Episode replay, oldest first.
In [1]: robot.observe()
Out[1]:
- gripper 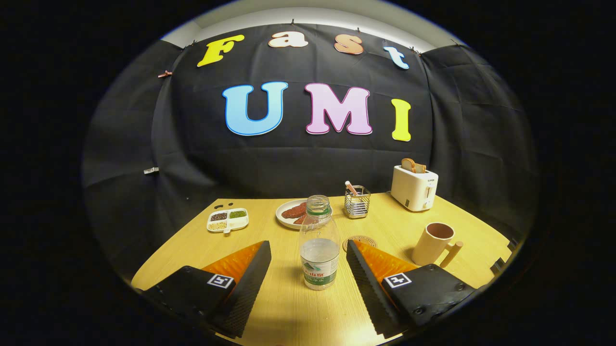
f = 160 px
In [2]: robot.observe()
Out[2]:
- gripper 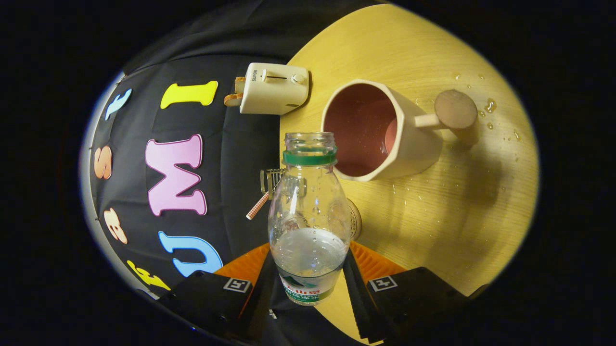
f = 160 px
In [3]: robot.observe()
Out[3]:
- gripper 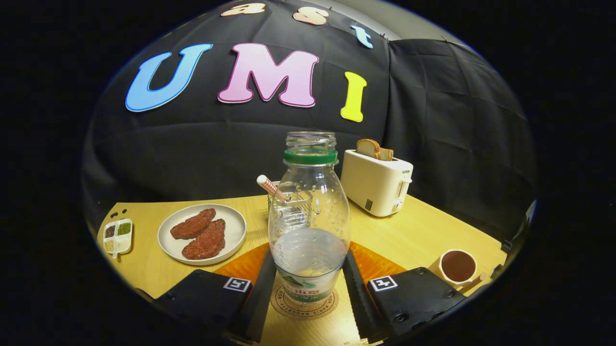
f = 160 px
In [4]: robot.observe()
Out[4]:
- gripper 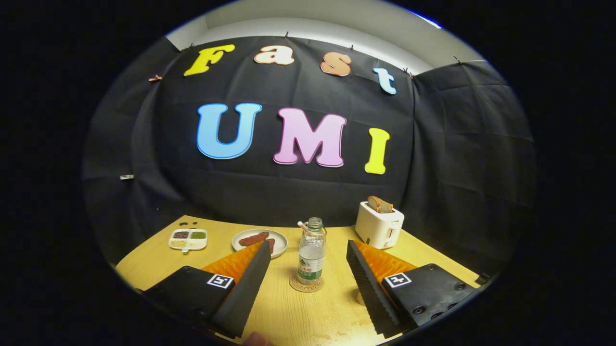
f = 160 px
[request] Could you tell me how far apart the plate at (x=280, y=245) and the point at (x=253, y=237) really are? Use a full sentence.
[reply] The distance separating the plate at (x=280, y=245) and the point at (x=253, y=237) is roughly 106 mm.
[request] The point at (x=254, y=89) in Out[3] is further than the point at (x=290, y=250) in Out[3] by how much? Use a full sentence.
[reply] Depth-wise, the point at (x=254, y=89) in Out[3] exceeds the point at (x=290, y=250) in Out[3] by 287 mm.
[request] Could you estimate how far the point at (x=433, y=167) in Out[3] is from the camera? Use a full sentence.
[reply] The point at (x=433, y=167) in Out[3] lies at roughly 734 mm from the camera.
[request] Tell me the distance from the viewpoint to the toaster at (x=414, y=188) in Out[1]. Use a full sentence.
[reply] Measured from the camera, the toaster at (x=414, y=188) in Out[1] is 478 mm away.
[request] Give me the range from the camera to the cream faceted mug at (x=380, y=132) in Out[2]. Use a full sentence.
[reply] From the lens, the cream faceted mug at (x=380, y=132) in Out[2] is about 147 mm away.
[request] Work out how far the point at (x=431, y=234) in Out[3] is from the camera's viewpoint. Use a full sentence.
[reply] In camera coordinates, the point at (x=431, y=234) in Out[3] has a depth of 285 mm.
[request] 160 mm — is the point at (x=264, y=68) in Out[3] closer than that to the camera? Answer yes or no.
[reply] no
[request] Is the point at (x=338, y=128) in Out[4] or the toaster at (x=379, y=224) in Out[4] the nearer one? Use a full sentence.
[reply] Of the two, the point at (x=338, y=128) in Out[4] and the toaster at (x=379, y=224) in Out[4], the one nearest the camera is the toaster at (x=379, y=224) in Out[4].
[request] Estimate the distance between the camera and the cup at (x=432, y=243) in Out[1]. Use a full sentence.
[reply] The depth of the cup at (x=432, y=243) in Out[1] is 212 mm.
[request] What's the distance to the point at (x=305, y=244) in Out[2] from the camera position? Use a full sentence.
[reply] In camera coordinates, the point at (x=305, y=244) in Out[2] has a depth of 91 mm.
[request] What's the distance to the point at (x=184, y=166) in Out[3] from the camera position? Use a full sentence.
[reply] The depth of the point at (x=184, y=166) in Out[3] is 342 mm.
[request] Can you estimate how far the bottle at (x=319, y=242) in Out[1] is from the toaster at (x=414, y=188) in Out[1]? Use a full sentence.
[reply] A string stretched from the toaster at (x=414, y=188) in Out[1] to the bottle at (x=319, y=242) in Out[1] would measure 468 mm.
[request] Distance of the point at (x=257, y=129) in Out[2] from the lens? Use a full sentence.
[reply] The camera is separated from the point at (x=257, y=129) in Out[2] by 569 mm.
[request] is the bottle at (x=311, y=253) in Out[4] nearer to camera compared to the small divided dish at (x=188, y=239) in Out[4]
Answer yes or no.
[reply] yes
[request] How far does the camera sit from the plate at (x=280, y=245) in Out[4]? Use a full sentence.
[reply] The depth at the plate at (x=280, y=245) in Out[4] is 496 mm.
